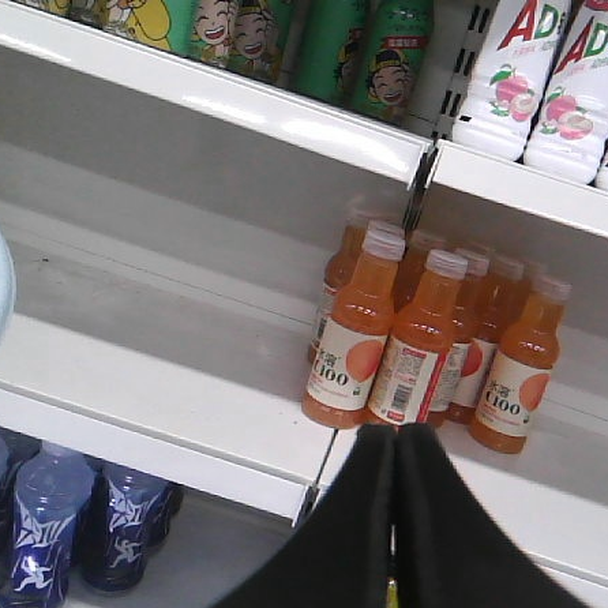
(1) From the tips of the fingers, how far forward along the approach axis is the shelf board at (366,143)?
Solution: 39 centimetres.
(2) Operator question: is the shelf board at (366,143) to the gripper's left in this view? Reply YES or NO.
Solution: YES.
